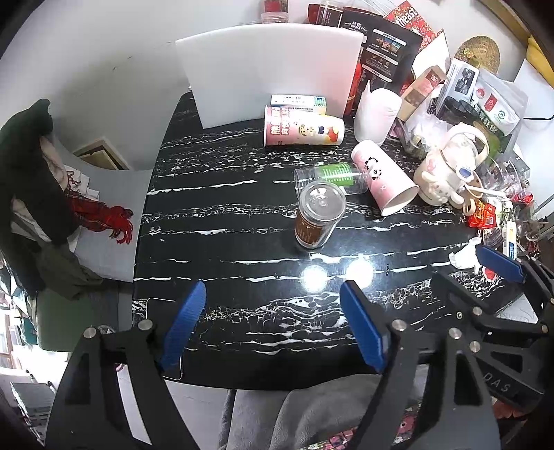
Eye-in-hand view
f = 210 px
Q1. What's the distance between pixel [303, 127] and pixel [208, 314]? (in centimeters) Tell me briefly.
A1. The 3D distance between pixel [303, 127] and pixel [208, 314] comes to 38.1 centimetres.

Q2. How far does pixel [365, 73] lie from the point of view of this shot? (in centimeters) Tell me briefly.
A2. Looking through the camera, pixel [365, 73] is about 39.2 centimetres away.

Q3. When you look at this photo, can you tell me which of the two, pixel [167, 225] or pixel [208, 314], is positioned farther away from the camera that took it? Tell me briefly.
A3. As for pixel [167, 225] and pixel [208, 314], the farther away is pixel [167, 225].

Q4. Depth of pixel [440, 165] from the viewer? (in centimeters) Tell me briefly.
A4. Seen from the camera, pixel [440, 165] lies at a depth of 28.9 centimetres.

Q5. What distance separates pixel [241, 350] from the camera? (in centimeters) Tell me briefly.
A5. In camera coordinates, pixel [241, 350] has a depth of 29.4 centimetres.

Q6. dist pixel [241, 350] to pixel [365, 73]? (in centimeters) Tell me briefly.
A6. Straight-line distance, pixel [241, 350] to pixel [365, 73]: 63.6 centimetres.

